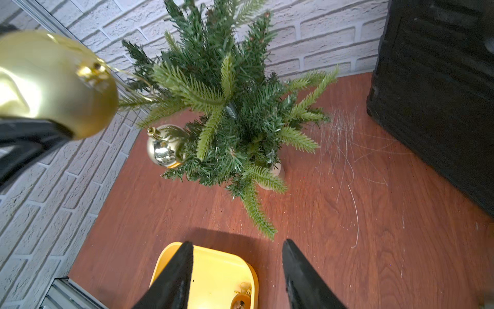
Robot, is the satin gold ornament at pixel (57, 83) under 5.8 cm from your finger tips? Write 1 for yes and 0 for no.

0

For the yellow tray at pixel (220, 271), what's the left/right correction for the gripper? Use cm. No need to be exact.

In the left-right direction, the yellow tray at pixel (220, 271) is displaced from the claw by 4 cm left.

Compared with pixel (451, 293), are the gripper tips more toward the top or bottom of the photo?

The gripper tips are nearer the top of the photo than pixel (451, 293).

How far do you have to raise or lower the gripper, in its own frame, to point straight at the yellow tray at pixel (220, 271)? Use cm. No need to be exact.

On the wrist cam picture, the yellow tray at pixel (220, 271) is away from where the fingers aim, vertically, by 33 cm down.

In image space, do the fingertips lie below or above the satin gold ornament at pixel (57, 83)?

In the picture, the fingertips are below the satin gold ornament at pixel (57, 83).

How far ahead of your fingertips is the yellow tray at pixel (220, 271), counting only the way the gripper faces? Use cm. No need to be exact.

The gripper's remaining advance to be level with the yellow tray at pixel (220, 271) is 18 cm.

